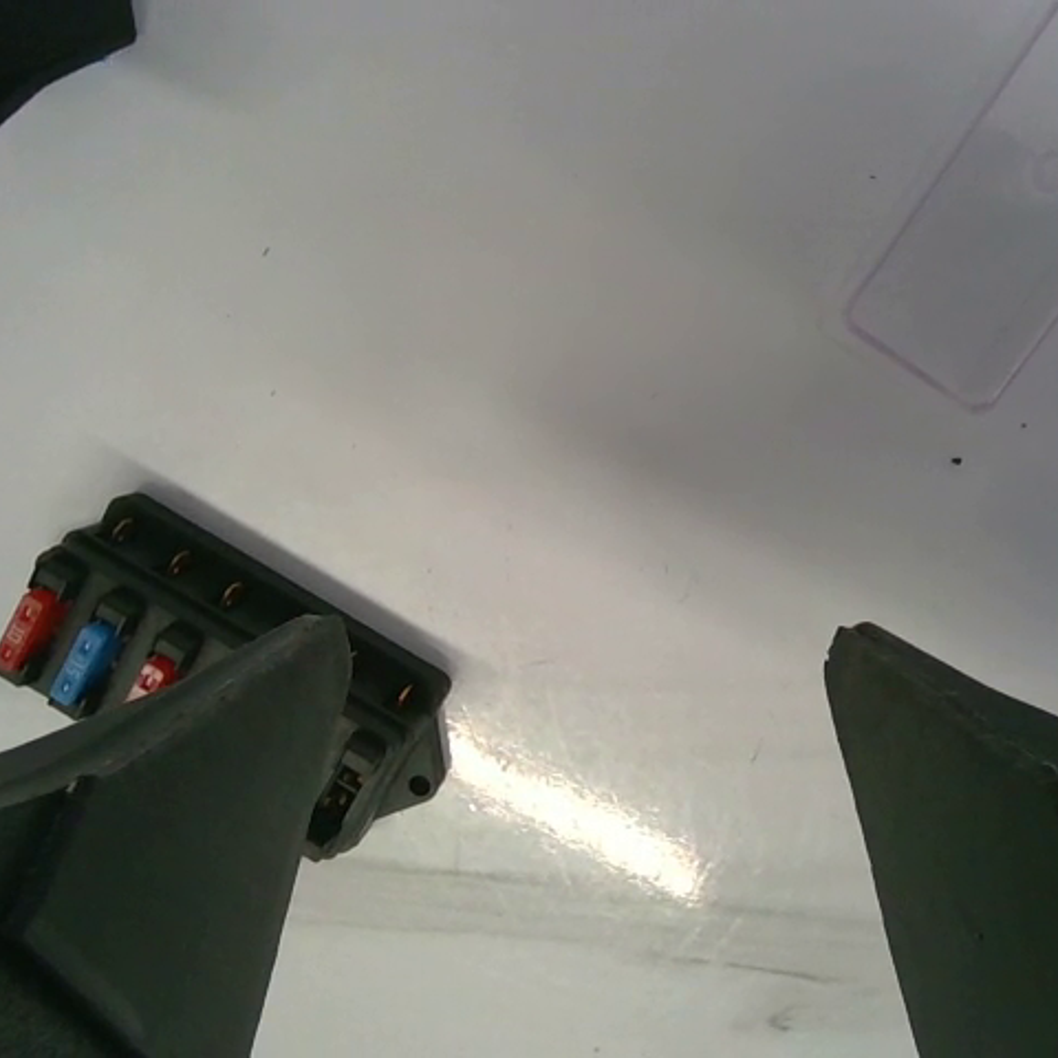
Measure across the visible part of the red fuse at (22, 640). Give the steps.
Real size: about 2.1 cm
Opposite edges: (4, 673), (52, 591)
Size in the image = sqrt((52 - 4)^2 + (673 - 591)^2) = 95 px
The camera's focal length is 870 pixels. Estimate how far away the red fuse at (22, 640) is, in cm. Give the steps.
Distance = focal length * real size / size in the image = 870 * 2.1 / 95 = 19.2 cm
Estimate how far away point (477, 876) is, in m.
0.228
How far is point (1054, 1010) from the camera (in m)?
0.080
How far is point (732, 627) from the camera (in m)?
0.210
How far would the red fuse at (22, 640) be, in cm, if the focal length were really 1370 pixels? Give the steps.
Distance = focal length * real size / size in the image = 1370 * 2.1 / 95 = 30.3 cm
